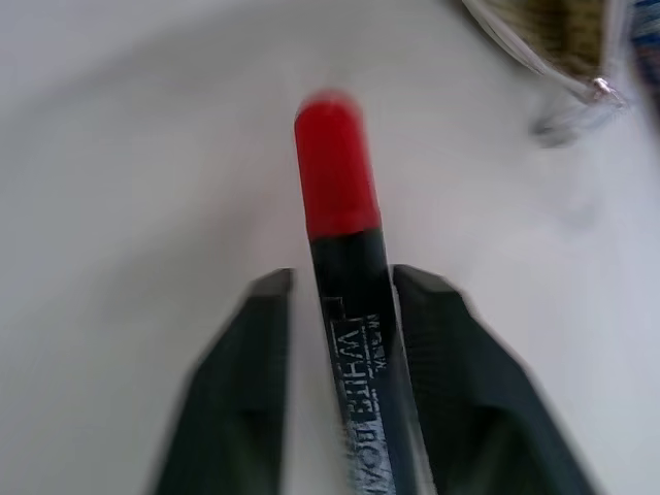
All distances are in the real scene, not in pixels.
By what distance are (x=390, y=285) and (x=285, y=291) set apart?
0.025 m

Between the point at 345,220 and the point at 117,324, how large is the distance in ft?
0.193

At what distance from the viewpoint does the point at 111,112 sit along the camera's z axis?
0.352 feet

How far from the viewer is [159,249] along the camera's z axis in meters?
0.103

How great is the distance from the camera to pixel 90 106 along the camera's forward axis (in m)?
0.105

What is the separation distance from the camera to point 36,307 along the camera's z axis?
0.089 metres

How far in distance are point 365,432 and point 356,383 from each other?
11 millimetres

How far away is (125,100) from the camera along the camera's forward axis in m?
0.109

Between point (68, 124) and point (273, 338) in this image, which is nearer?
point (273, 338)

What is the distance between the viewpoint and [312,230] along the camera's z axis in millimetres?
93

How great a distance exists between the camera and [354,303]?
8.9 centimetres

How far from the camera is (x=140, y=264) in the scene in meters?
0.101

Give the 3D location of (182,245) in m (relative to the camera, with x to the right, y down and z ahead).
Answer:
(-0.037, 0.000, 0.106)

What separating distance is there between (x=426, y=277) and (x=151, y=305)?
0.066m

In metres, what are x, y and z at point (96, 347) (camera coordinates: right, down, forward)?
(-0.052, 0.023, 0.092)
